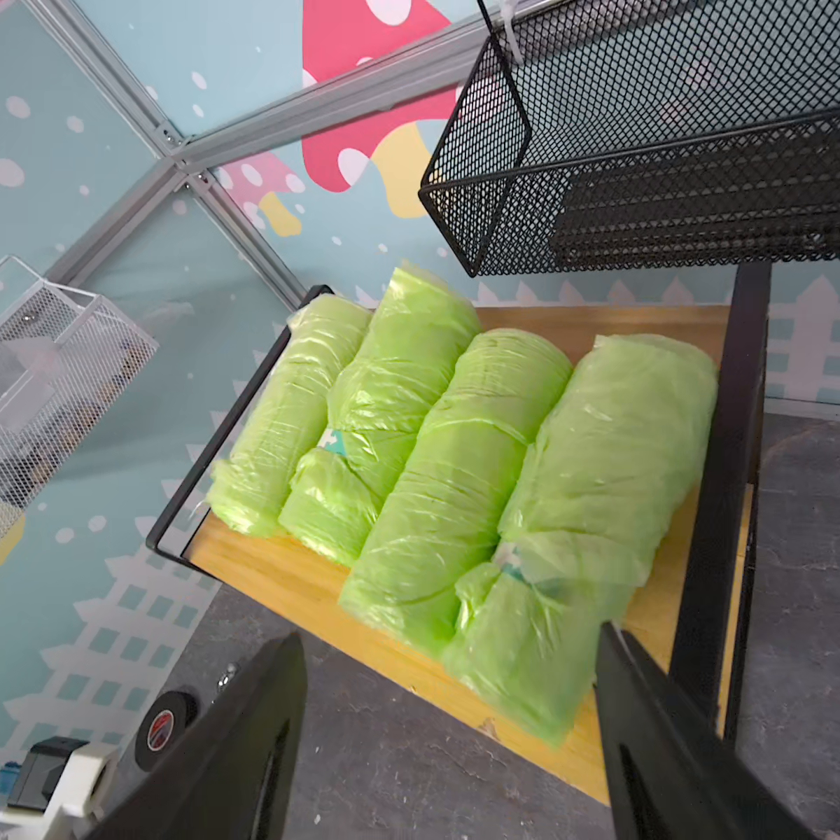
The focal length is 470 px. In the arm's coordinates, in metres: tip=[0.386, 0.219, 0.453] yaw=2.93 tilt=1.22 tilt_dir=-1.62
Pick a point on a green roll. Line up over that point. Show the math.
Green roll: at (432, 537)
Where the gripper would land: (522, 724)
Gap right in the image: about -0.026 m
Gap up in the image: about 0.055 m
Image right, in the arm's axes = (cos(yaw), sin(yaw)) = (cos(2.93), sin(2.93)) = (-0.978, 0.210)
Image up, in the arm's axes = (-sin(yaw), cos(yaw)) = (-0.210, -0.978)
Move = gap right * image right + gap up * image up = -0.026 * (-0.978, 0.210) + 0.055 * (-0.210, -0.978) = (0.014, -0.059) m
New position = tip + move = (0.386, 0.219) + (0.014, -0.059) = (0.400, 0.160) m
Length of the move = sqrt(0.014^2 + (-0.059)^2) = 0.061 m
Lined up before the move (within 0.02 m)? 0.061 >= 0.02, so no
